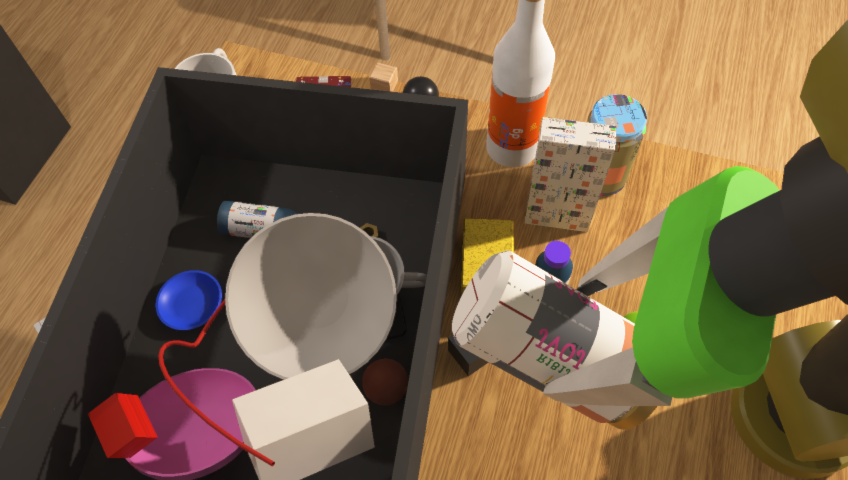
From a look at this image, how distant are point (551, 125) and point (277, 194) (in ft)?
1.329

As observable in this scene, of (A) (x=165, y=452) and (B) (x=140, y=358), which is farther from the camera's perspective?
(B) (x=140, y=358)

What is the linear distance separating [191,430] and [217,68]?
1.708 ft

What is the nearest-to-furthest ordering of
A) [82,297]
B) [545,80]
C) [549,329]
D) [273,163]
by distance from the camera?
1. [549,329]
2. [82,297]
3. [545,80]
4. [273,163]

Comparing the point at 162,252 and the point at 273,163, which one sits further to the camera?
the point at 273,163

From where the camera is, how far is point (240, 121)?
99.3cm

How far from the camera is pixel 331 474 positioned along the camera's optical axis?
845mm

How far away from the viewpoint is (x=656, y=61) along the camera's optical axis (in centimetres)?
210.9

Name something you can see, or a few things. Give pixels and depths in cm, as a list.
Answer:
- box (305, 423): 69.7 cm
- block (122, 425): 76.5 cm

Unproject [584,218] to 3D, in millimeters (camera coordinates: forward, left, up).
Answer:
(974, -212, 28)

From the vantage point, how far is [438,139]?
0.960 m

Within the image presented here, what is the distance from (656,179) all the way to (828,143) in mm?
755

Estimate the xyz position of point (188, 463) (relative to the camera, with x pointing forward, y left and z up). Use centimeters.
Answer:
(82.4, 26.4, -25.0)

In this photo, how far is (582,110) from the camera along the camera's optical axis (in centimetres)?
202.5

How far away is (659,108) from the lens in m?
2.023

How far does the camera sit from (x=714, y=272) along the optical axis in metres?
0.377

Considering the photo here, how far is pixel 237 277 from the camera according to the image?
2.627ft

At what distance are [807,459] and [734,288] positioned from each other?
53.4 cm
